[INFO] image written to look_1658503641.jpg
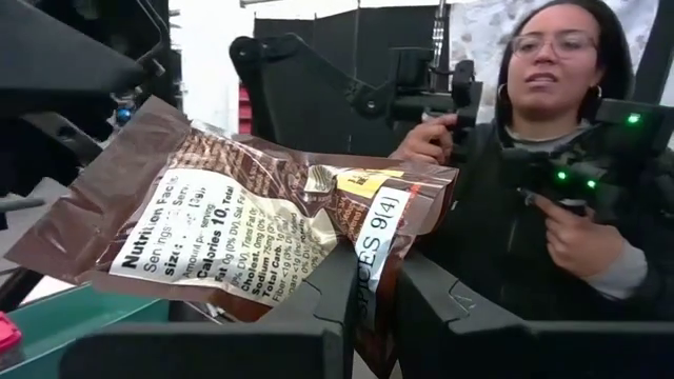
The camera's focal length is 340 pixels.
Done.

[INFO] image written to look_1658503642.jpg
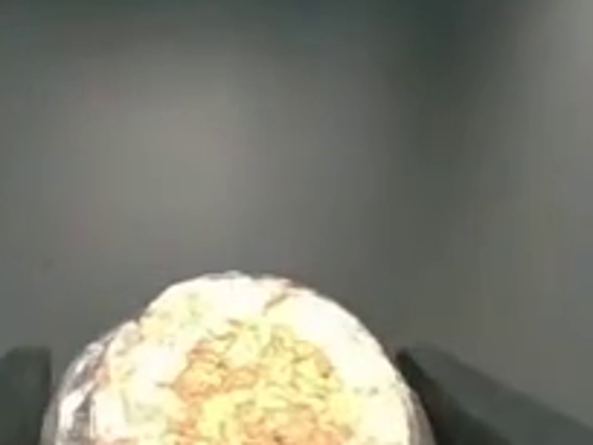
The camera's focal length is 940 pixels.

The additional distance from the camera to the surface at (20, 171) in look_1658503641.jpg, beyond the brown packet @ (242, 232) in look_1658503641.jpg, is one inch.
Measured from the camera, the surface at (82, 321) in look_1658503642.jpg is six inches away.
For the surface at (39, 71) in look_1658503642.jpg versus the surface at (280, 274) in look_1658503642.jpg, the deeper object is the surface at (39, 71) in look_1658503642.jpg.
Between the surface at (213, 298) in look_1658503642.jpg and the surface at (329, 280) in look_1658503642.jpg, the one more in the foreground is the surface at (213, 298) in look_1658503642.jpg.
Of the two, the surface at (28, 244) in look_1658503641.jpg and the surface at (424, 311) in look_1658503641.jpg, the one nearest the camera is the surface at (424, 311) in look_1658503641.jpg.
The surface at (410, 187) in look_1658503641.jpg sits four inches from the camera.
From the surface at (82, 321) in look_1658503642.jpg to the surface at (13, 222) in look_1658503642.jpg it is one inch.
